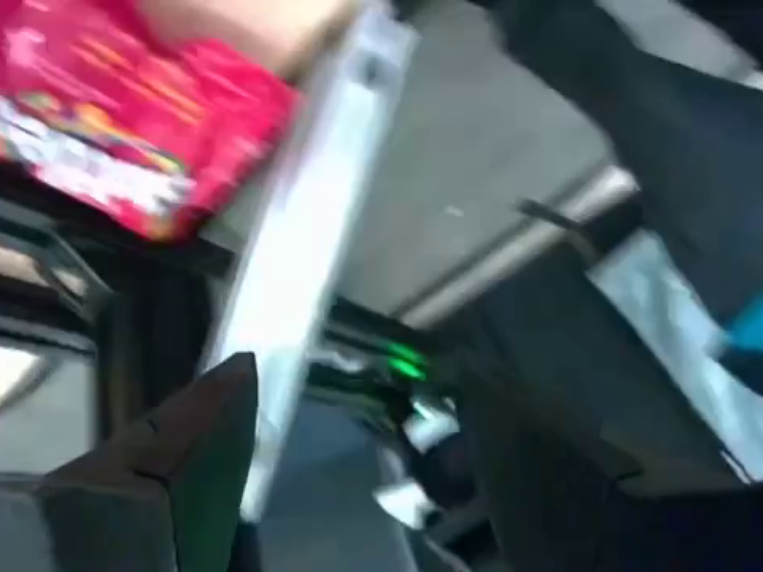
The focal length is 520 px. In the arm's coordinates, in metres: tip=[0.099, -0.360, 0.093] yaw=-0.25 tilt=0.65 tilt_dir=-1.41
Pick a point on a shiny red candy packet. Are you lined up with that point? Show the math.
Shiny red candy packet: pixel (140, 121)
Going straight down, the gripper lands at: (282, 175)
Error right in the picture ≈ -0.036 m
Error up in the picture ≈ 0.007 m
Picture right, in the arm's axes = (cos(yaw), sin(yaw)) = (cos(-0.25), sin(-0.25)) = (0.969, -0.247)
Picture up, in the arm's axes = (-sin(yaw), cos(yaw)) = (0.247, 0.969)
Move = error right · picture right + error up · picture up = -0.036 · (0.969, -0.247) + 0.007 · (0.247, 0.969) = (-0.033, 0.016) m
Target = tip + move = (0.099, -0.360) + (-0.033, 0.016) = (0.066, -0.344) m
Distance to move = √((-0.033)² + 0.016²) = 0.037 m
Lined up (within 0.02 m)? 0.037 ≥ 0.02, so no
